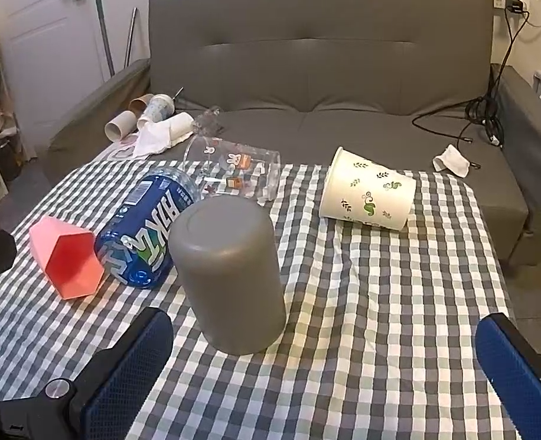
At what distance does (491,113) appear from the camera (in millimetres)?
910

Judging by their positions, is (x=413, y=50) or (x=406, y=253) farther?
(x=413, y=50)

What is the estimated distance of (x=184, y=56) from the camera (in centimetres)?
115.4

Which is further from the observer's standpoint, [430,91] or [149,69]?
[149,69]

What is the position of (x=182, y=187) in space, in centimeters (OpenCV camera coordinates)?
(-8.7, -3.1, 34.8)

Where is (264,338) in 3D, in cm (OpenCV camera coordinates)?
(-0.6, 8.6, 25.8)

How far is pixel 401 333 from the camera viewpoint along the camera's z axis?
0.260 meters

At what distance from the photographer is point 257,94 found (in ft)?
3.753

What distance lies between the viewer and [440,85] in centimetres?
97.4

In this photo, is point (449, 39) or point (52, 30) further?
point (52, 30)

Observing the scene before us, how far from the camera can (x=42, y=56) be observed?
1432 mm

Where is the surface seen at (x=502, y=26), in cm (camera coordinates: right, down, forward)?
(73.6, -64.0, 89.0)

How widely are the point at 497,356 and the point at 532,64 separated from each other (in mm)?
1357

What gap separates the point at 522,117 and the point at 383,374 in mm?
830

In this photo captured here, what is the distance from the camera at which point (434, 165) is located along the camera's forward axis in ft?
2.621

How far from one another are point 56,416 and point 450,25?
1.183 metres

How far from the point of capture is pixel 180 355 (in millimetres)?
267

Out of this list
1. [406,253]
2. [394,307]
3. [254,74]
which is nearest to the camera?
[394,307]

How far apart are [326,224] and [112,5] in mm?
1407

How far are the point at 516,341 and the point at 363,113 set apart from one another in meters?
1.065

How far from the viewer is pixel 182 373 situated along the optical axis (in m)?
0.254

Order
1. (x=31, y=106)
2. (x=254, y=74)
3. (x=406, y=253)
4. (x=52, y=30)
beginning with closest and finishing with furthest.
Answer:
1. (x=406, y=253)
2. (x=254, y=74)
3. (x=52, y=30)
4. (x=31, y=106)

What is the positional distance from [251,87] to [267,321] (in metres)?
1.022
